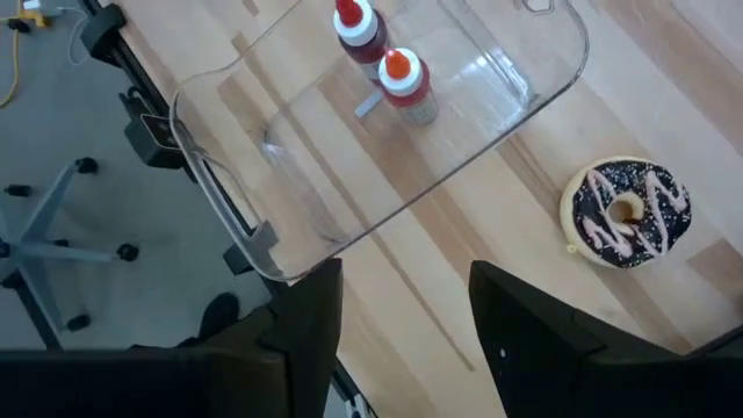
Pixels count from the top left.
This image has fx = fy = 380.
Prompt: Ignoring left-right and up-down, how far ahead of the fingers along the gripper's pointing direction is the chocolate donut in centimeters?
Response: 15.3

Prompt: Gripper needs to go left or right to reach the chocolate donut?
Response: right

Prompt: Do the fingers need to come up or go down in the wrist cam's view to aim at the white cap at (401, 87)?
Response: up

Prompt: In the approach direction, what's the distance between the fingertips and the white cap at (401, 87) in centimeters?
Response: 15.9

